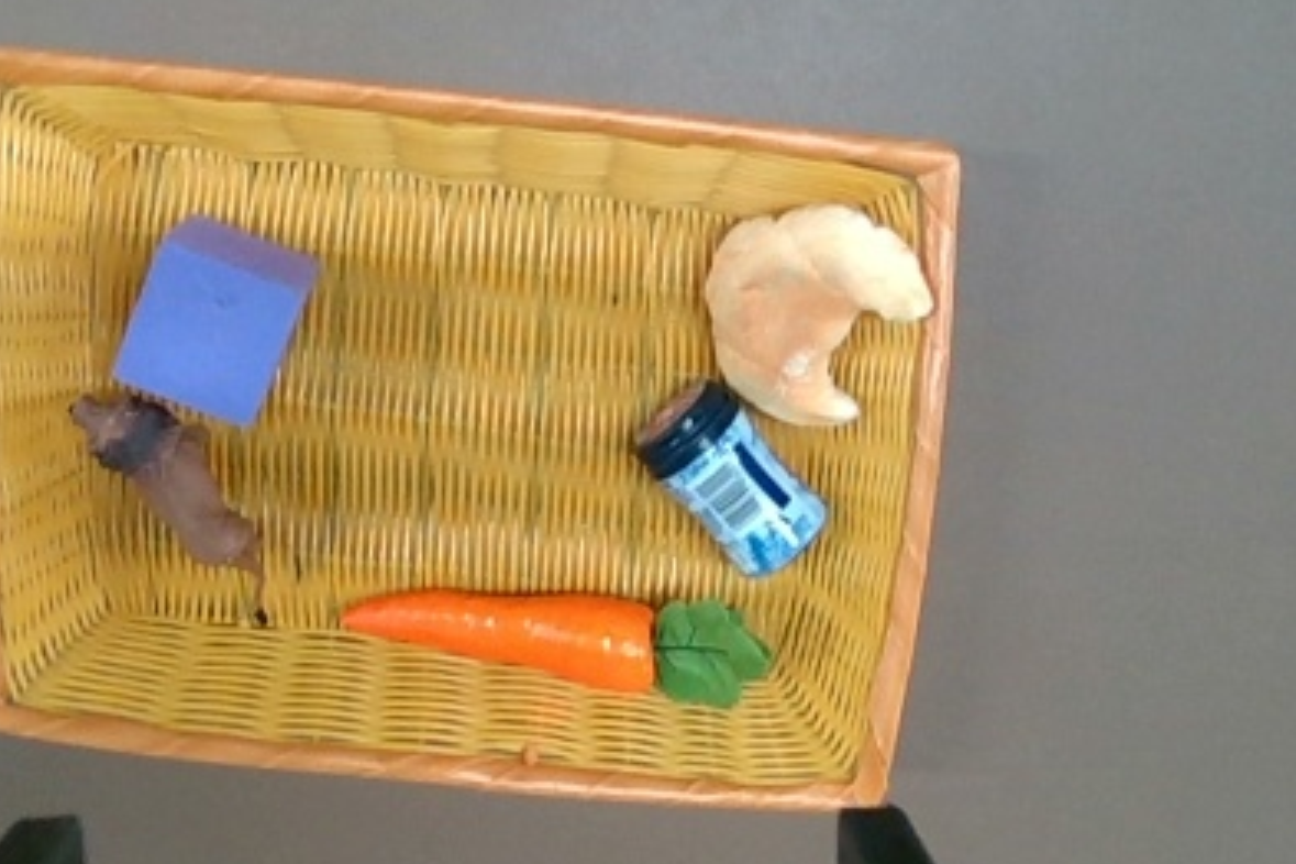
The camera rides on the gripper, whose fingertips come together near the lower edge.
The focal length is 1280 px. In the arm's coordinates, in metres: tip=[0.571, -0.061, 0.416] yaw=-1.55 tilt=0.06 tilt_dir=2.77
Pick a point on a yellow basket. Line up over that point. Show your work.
Yellow basket: pixel (502, 311)
Where the gripper would land: (539, 341)
Offset right in the image: about -0.016 m
Offset up in the image: about 0.013 m
Image right, in the arm's axes = (cos(yaw), sin(yaw)) = (cos(-1.55), sin(-1.55)) = (0.021, -1.000)
Image up, in the arm's axes = (-sin(yaw), cos(yaw)) = (1.000, 0.021)
Move = offset right * image right + offset up * image up = -0.016 * (0.021, -1.000) + 0.013 * (1.000, 0.021) = (0.013, 0.016) m
Target = tip + move = (0.571, -0.061) + (0.013, 0.016) = (0.584, -0.045) m
Length of the move = sqrt(0.013^2 + 0.016^2) = 0.021 m
Lined up before moving (within 0.02 m)? 0.021 >= 0.02, so no
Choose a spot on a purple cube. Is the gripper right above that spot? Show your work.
Purple cube: pixel (225, 295)
Where the gripper would land: (539, 341)
Offset right in the image: about -0.121 m
Offset up in the image: about 0.030 m
Image right, in the arm's axes = (cos(yaw), sin(yaw)) = (cos(-1.55), sin(-1.55)) = (0.021, -1.000)
Image up, in the arm's axes = (-sin(yaw), cos(yaw)) = (1.000, 0.021)
Move = offset right * image right + offset up * image up = -0.121 * (0.021, -1.000) + 0.030 * (1.000, 0.021) = (0.027, 0.122) m
Target = tip + move = (0.571, -0.061) + (0.027, 0.122) = (0.598, 0.061) m
Length of the move = sqrt(0.027^2 + 0.122^2) = 0.125 m
Lined up (within 0.02 m)? 0.125 >= 0.02, so no
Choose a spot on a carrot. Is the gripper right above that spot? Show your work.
Carrot: pixel (605, 641)
Where the gripper would land: (539, 341)
Offset right in the image: about 0.028 m
Offset up in the image: about -0.129 m
Image right, in the arm's axes = (cos(yaw), sin(yaw)) = (cos(-1.55), sin(-1.55)) = (0.021, -1.000)
Image up, in the arm's axes = (-sin(yaw), cos(yaw)) = (1.000, 0.021)
Move = offset right * image right + offset up * image up = 0.028 * (0.021, -1.000) + (-0.129) * (1.000, 0.021) = (-0.128, -0.031) m
Target = tip + move = (0.571, -0.061) + (-0.128, -0.031) = (0.443, -0.092) m
Length of the move = sqrt((-0.128)^2 + (-0.031)^2) = 0.132 m
Lined up (within 0.02 m)? 0.132 >= 0.02, so no
